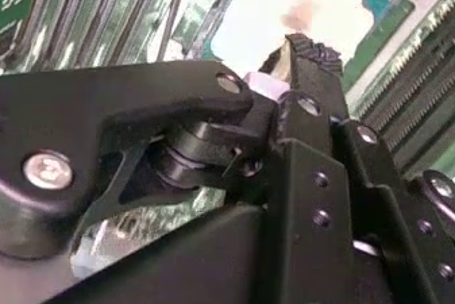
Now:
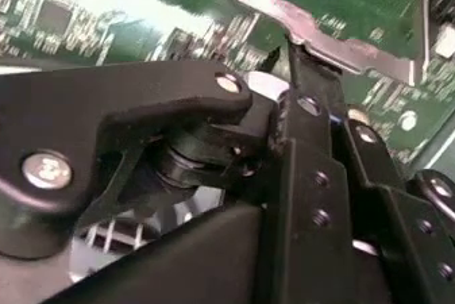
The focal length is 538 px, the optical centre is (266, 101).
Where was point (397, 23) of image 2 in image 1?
hidden
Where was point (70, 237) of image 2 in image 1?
on the gripper
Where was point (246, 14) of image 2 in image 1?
hidden
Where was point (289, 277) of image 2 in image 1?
on the gripper
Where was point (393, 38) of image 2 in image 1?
hidden
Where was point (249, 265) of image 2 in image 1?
on the gripper
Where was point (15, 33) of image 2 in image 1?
out of view
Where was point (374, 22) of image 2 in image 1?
hidden
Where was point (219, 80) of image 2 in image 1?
on the gripper
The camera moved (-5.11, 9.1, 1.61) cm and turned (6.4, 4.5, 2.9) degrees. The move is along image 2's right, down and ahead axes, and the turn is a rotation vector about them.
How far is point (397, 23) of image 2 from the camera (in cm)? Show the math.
In image 1: hidden, so can't triangulate
Depth: about 20.8 cm
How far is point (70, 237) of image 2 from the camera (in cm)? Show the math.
In image 1: it moves with the camera, so can't triangulate
Depth: about 7.2 cm
